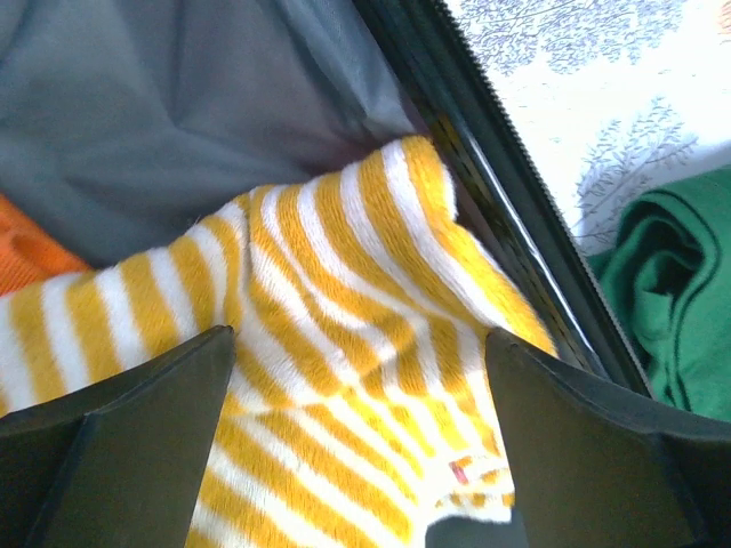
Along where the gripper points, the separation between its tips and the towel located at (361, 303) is 0.010 m.
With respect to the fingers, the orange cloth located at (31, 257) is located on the left.
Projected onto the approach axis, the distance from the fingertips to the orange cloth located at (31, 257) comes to 0.013 m.
